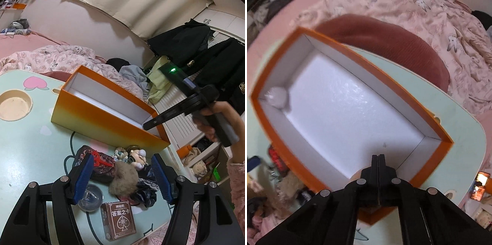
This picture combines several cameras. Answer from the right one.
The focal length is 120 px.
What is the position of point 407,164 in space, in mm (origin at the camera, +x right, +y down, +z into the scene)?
(49, 54, 137)

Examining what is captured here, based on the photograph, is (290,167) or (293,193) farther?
(293,193)

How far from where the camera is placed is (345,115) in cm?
15.9

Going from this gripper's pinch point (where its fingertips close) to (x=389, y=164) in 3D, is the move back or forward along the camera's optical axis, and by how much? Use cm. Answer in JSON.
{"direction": "forward", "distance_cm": 2.8}

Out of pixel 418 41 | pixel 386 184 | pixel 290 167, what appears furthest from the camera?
pixel 418 41

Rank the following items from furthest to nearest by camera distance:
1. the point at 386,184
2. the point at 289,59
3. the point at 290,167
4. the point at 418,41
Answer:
the point at 418,41, the point at 289,59, the point at 290,167, the point at 386,184

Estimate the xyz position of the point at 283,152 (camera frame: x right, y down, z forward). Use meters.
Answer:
(-0.103, 0.033, 0.108)

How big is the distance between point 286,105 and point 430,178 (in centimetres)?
27.2

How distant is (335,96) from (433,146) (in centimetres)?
14.5

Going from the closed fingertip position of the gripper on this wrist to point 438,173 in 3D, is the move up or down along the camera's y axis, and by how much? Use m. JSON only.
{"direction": "down", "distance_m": 0.038}

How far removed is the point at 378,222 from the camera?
154 millimetres

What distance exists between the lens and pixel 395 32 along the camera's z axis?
0.16 m

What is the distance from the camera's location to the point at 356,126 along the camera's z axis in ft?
0.52

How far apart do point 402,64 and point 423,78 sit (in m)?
0.04

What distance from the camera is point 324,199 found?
0.06 metres

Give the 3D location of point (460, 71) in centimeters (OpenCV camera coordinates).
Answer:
(28.3, -16.9, 25.7)

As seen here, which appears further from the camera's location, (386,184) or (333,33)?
(333,33)

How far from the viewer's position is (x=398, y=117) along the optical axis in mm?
154

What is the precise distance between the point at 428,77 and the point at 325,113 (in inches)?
6.71

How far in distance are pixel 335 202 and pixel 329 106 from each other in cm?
13.0

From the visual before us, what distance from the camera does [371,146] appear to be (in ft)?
0.51

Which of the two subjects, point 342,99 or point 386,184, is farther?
point 342,99

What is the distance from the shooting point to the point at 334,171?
0.490 feet

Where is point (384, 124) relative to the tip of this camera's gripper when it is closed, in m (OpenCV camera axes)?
(0.010, -0.040, 0.028)

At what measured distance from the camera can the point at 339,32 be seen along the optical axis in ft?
0.56

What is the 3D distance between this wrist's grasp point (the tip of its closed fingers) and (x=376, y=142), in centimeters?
3.3

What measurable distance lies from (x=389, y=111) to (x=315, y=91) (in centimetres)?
11.8
